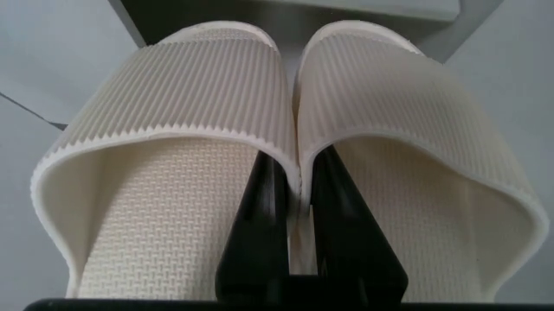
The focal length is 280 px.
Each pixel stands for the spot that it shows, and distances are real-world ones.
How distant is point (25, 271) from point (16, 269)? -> Approximately 13 mm
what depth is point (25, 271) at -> Approximately 499 mm
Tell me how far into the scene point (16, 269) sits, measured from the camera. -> Approximately 495 mm
